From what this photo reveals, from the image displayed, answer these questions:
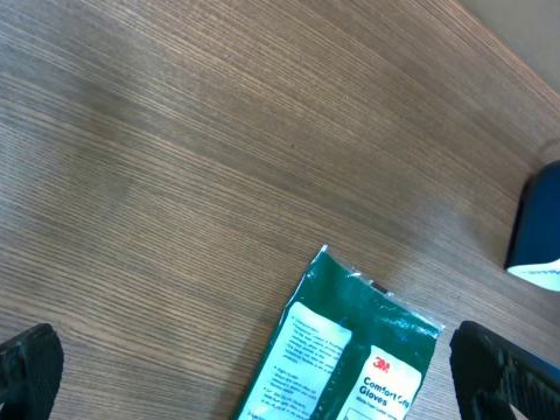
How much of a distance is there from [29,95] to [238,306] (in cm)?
18.5

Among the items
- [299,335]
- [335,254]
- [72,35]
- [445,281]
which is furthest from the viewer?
[445,281]

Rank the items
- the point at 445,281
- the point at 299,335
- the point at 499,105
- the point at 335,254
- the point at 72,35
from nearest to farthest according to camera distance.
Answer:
1. the point at 72,35
2. the point at 299,335
3. the point at 335,254
4. the point at 445,281
5. the point at 499,105

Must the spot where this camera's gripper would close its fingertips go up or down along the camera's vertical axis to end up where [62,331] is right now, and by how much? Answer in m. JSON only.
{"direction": "down", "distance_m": 0.038}

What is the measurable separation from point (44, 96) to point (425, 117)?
0.966ft

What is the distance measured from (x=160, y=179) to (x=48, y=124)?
7.2 cm

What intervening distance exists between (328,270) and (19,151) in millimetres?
216

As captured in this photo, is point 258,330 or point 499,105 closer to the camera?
point 258,330

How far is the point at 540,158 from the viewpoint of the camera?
40.4cm

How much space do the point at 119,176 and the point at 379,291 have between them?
20.7cm

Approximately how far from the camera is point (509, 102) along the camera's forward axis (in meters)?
0.39

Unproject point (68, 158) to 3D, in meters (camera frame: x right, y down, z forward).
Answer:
(-0.127, -0.031, 0.220)

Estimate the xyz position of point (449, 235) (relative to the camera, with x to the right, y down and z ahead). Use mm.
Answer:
(151, 22, 346)

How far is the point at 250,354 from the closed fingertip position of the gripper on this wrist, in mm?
182

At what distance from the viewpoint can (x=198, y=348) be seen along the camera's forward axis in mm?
249

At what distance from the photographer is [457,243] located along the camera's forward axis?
350 millimetres

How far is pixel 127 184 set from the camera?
0.766 ft

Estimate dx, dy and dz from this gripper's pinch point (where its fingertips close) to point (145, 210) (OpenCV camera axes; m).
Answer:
(-0.080, -0.034, 0.142)

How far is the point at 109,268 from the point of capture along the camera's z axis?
0.745ft

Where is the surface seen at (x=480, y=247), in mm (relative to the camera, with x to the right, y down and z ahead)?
(185, 35, 361)

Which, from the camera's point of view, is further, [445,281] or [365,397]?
[445,281]

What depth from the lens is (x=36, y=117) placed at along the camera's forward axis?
21.4 centimetres

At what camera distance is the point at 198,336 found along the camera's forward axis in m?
0.25

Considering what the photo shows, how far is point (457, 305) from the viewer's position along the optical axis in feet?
1.14

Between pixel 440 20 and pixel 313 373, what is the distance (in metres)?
0.33

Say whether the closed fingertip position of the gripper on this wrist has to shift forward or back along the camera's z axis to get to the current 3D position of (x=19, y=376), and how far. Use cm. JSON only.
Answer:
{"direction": "back", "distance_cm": 2.2}

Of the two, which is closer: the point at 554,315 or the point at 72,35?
the point at 72,35
